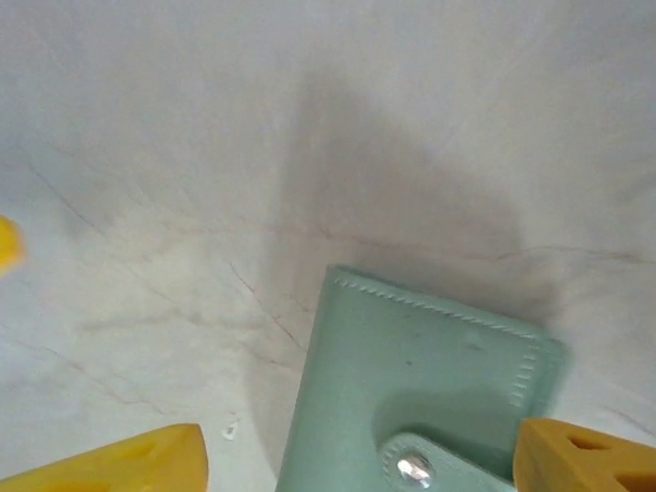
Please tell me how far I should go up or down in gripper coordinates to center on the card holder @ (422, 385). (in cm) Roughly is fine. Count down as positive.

3

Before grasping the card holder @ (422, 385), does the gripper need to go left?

Nope.

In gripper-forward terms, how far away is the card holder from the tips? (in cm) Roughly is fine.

5

